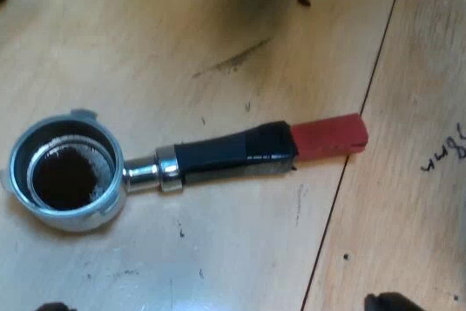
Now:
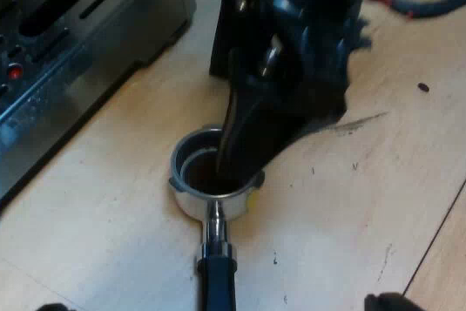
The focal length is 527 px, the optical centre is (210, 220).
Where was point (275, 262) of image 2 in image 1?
[182, 235]
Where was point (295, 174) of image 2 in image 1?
[184, 129]
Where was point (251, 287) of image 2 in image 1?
[160, 271]
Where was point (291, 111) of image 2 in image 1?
moved
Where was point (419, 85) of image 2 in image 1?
[299, 0]
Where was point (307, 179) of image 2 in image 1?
[199, 132]
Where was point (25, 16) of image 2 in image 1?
out of view
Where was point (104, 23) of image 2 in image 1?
out of view
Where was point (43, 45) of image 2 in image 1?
out of view
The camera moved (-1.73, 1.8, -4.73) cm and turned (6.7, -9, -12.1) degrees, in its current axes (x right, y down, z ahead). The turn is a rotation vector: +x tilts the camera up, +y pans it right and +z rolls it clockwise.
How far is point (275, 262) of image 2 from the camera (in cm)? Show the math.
In image 1: (182, 235)
Lens distortion: small
Without the rotation = (182, 235) rotated by (-6.7, 9, 12.1) degrees = (255, 299)
Parallax in y = 299 - 262 = 37 px
Pixels from centre = 299 - 220 = 79 px
Depth = (focal length * move down - pixels from centre * move ahead) / parallax = (527 * 1.8 - 79 * (-4.73)) / 37 = (948.6 - (-373.67)) / 37 = 1322.27 / 37 = 35.7 cm
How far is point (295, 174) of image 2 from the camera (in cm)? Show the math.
In image 1: (184, 129)
Lens distortion: small
Without the rotation = (184, 129) rotated by (-6.7, 9, 12.1) degrees = (279, 196)
Parallax in y = 196 - 174 = 22 px
Pixels from centre = 196 - 220 = -24 px
Depth = (focal length * move down - pixels from centre * move ahead) / parallax = (527 * 1.8 - (-24) * (-4.73)) / 22 = (948.6 - 113.52) / 22 = 835.08 / 22 = 38.0 cm
